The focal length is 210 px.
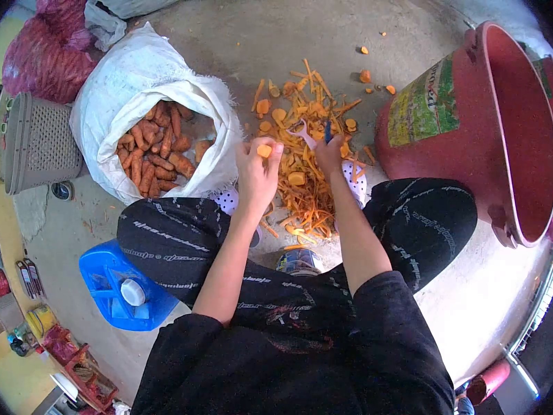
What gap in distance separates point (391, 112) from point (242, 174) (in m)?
0.462

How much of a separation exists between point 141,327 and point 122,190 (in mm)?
416

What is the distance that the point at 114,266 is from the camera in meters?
0.402

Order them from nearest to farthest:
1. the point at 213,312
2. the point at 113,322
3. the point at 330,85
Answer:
the point at 213,312, the point at 113,322, the point at 330,85

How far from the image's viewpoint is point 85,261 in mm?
405

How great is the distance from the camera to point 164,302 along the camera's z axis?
1.490 ft

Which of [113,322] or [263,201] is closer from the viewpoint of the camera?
[263,201]

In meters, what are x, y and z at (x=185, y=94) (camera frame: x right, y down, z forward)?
(-0.240, -0.303, 0.474)

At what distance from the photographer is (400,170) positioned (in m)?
0.523

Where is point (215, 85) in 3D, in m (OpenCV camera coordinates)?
(-0.189, -0.384, 0.568)

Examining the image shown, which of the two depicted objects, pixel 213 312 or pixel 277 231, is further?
pixel 277 231

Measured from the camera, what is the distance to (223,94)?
1.934ft

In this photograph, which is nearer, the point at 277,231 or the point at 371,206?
the point at 371,206

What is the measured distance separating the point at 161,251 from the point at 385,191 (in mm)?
487

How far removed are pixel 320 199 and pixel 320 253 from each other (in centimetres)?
19.0

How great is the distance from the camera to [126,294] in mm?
397

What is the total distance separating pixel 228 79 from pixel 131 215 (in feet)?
1.941

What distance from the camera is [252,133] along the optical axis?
660 millimetres

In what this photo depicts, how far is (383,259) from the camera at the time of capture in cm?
30.3

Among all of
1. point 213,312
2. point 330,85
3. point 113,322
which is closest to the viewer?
point 213,312

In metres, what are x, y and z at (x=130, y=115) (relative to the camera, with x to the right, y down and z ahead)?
(-0.396, -0.254, 0.439)

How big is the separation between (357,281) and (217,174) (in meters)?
0.490

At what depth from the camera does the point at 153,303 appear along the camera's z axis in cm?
43.8
